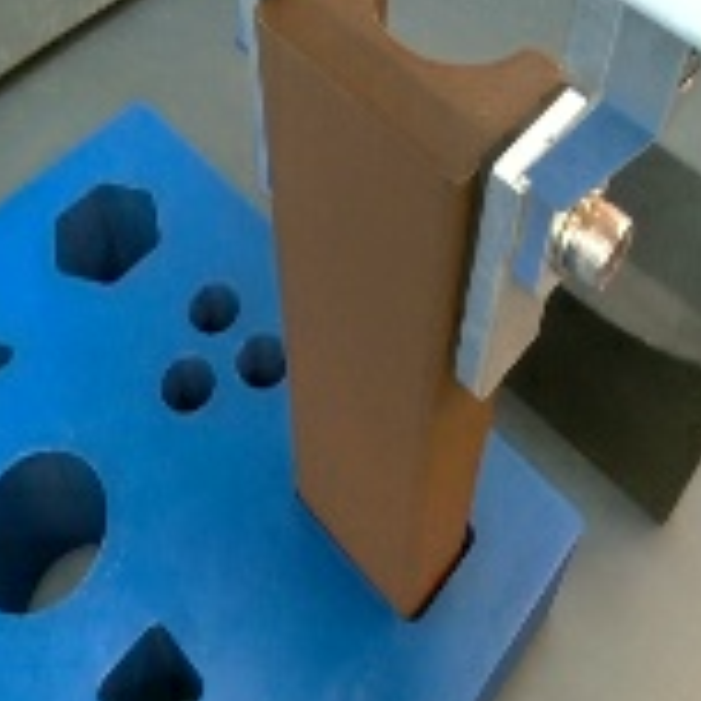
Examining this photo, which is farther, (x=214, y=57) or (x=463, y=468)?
(x=214, y=57)

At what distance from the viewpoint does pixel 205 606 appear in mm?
203

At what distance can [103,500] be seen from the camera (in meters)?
0.23

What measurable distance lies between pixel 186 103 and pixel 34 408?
198 millimetres

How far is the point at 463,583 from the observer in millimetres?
206

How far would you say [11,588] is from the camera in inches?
9.40

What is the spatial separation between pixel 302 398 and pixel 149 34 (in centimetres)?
30.4

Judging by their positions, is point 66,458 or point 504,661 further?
point 66,458

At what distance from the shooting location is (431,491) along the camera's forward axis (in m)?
0.17

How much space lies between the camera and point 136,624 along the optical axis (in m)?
0.20

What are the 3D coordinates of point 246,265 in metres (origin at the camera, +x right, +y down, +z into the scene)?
(-0.038, -0.023, 0.266)

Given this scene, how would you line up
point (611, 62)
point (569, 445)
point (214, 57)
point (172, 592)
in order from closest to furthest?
point (611, 62) < point (172, 592) < point (569, 445) < point (214, 57)

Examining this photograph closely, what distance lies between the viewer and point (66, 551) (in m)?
0.26

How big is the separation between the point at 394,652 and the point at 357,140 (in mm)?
116

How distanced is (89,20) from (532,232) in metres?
0.40

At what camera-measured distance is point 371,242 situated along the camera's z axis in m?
0.13

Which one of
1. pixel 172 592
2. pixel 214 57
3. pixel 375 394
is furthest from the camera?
pixel 214 57

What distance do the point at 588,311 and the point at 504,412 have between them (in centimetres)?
5.8

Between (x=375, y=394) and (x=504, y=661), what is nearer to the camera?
(x=375, y=394)

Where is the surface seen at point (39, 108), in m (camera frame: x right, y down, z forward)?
(-0.171, -0.099, 0.396)

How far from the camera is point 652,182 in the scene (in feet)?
1.05

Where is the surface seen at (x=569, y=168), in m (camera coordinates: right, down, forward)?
(0.031, -0.020, 0.105)

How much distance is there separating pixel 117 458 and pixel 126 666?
0.166 feet
